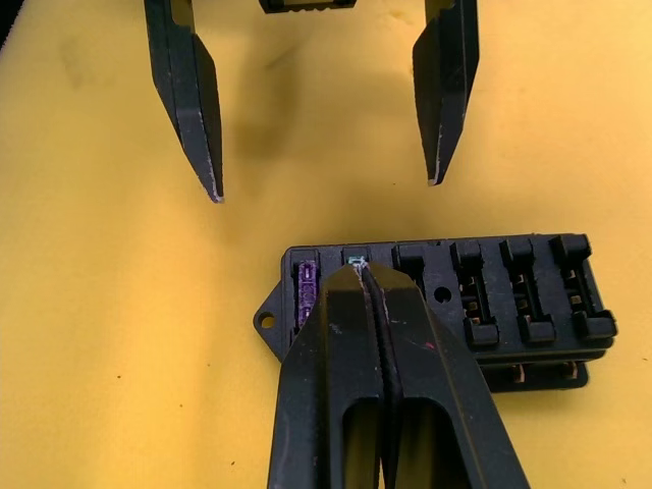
How much more distant from the viewpoint is point (434, 158) than point (396, 342)? Measure in centimeters. Tell me briefly.

Relative to point (396, 342), point (434, 158) is further back by 6.8 centimetres.

Which is the far one, point (347, 199) or point (467, 85)? Answer in a sentence.

Between point (347, 199) and point (467, 85), the greater distance from the camera belongs to point (347, 199).

How far does the camera sit from point (33, 45)? Measure in centimeters. Tell me briefly.

The z-distance from the camera to point (33, 45) is 18.7 centimetres.

Tell me: point (577, 270) or point (306, 227), which is nearer the camera? Answer in a sentence.

In this photo, of point (577, 270) and point (306, 227), the one closer to the camera is point (577, 270).

What's the distance between point (396, 342) and point (467, 85)? Measure in centimeters. Answer in a sentence.

In the real scene, point (396, 342) and point (467, 85) are separated by 9.6 centimetres, point to point.

